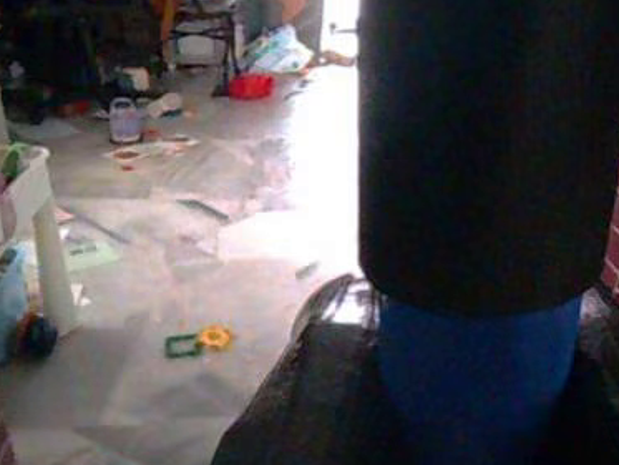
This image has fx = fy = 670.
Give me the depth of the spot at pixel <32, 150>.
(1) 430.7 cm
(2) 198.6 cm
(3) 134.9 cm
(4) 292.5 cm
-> (3)
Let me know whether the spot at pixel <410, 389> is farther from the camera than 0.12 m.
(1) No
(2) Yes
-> (1)
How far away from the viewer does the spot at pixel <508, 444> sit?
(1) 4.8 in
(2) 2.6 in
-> (2)
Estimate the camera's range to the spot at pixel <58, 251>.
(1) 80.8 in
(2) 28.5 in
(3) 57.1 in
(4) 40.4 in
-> (3)
